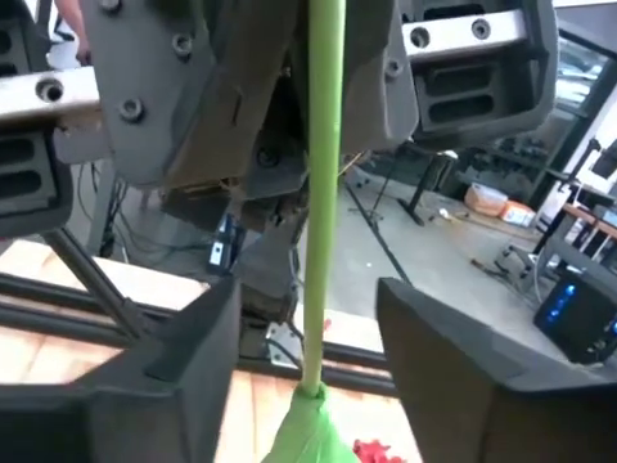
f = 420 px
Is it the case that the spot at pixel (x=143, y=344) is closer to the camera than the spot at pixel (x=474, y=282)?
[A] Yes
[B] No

A

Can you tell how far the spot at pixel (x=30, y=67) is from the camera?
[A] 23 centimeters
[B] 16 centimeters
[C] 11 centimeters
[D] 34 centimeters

C

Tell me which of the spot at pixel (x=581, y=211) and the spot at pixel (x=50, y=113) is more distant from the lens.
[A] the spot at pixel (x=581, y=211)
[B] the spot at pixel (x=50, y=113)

A

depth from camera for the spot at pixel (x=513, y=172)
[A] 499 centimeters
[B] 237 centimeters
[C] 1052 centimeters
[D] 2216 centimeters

A

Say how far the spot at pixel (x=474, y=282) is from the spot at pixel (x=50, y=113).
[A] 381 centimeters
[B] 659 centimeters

A

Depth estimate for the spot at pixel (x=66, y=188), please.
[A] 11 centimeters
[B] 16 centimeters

A

